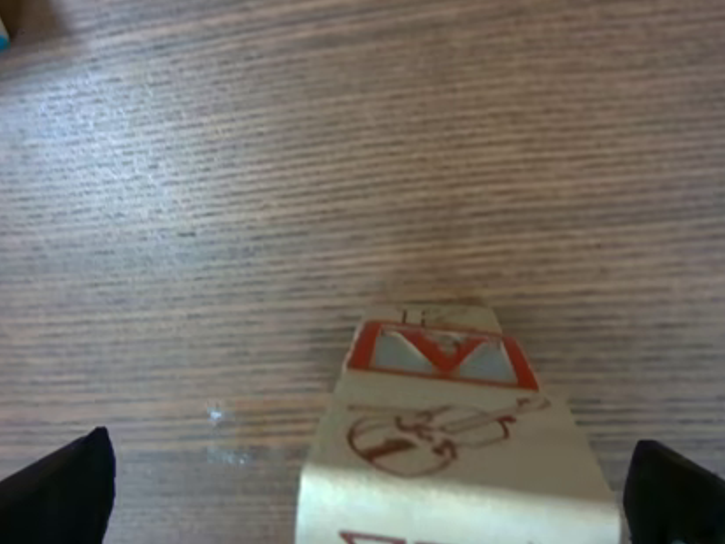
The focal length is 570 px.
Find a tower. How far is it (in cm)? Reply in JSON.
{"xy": [437, 472], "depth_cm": 5.7}
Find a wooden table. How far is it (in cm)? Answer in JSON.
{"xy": [516, 155], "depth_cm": 13.4}
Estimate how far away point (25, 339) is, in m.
0.157
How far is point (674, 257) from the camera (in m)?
0.133
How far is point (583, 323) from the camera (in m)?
0.139
